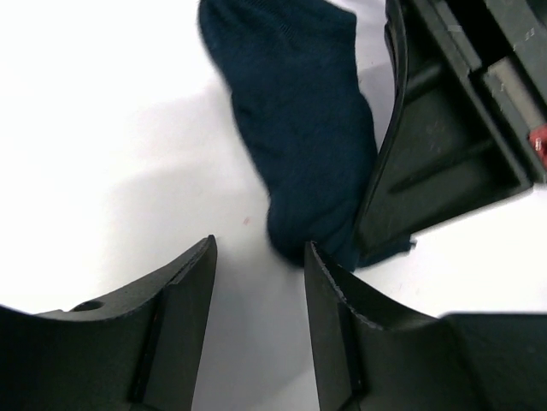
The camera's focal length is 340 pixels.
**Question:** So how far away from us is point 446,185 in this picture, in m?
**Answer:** Approximately 0.150 metres.

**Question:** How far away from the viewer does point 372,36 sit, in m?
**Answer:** Approximately 0.224 metres.

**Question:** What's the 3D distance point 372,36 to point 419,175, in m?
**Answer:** Approximately 0.123 metres.

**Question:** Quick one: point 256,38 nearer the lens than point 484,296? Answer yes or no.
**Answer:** Yes.

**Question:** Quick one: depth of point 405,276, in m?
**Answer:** Approximately 0.199 metres.

